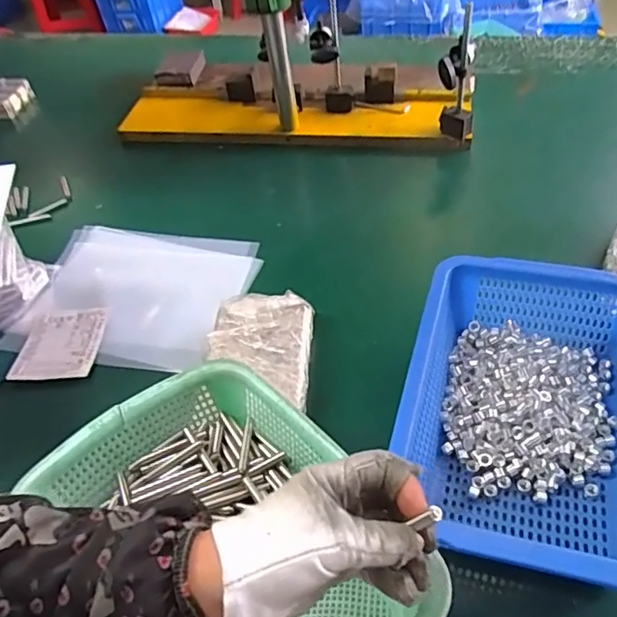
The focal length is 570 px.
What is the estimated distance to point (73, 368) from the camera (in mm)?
675

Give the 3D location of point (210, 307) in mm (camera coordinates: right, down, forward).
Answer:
(-121, -1, 722)

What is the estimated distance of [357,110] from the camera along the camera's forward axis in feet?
3.323

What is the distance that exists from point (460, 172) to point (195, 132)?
47.3 centimetres

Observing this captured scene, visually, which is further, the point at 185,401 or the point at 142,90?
the point at 142,90

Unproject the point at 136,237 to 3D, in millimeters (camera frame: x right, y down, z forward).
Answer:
(-248, -103, 850)

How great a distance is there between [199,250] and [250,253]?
7.3 centimetres

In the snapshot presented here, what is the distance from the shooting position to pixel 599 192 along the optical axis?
832 mm

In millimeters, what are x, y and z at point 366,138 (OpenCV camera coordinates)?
(99, -288, 963)

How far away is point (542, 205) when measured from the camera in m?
0.818

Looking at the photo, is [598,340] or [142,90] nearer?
[598,340]

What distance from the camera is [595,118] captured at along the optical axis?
983 millimetres

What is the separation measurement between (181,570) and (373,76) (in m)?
0.918

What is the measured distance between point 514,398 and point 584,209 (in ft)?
1.341

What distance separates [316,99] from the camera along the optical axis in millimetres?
1078

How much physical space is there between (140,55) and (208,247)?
2.807 feet

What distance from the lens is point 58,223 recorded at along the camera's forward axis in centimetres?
92.3

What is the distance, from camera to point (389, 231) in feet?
2.556

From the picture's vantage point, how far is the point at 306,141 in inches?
38.70

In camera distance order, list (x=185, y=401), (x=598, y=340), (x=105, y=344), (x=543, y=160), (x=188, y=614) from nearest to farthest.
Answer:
(x=188, y=614), (x=185, y=401), (x=598, y=340), (x=105, y=344), (x=543, y=160)

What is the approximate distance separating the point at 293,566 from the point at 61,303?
1.971 ft

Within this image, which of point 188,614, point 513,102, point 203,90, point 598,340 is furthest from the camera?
point 203,90

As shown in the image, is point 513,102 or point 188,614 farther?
point 513,102
